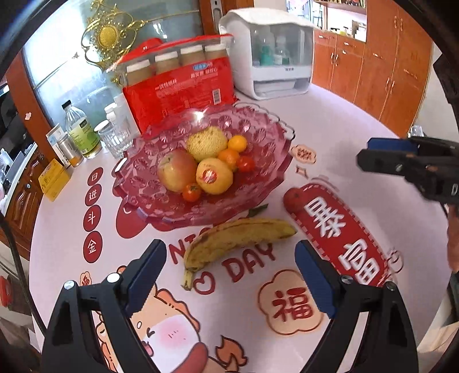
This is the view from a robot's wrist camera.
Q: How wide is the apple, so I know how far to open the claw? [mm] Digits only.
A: 61
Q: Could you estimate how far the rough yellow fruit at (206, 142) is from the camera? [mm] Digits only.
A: 277
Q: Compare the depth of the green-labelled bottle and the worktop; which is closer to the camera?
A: green-labelled bottle
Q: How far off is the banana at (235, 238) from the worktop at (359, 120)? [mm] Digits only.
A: 525
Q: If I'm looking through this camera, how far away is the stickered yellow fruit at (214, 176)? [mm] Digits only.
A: 238
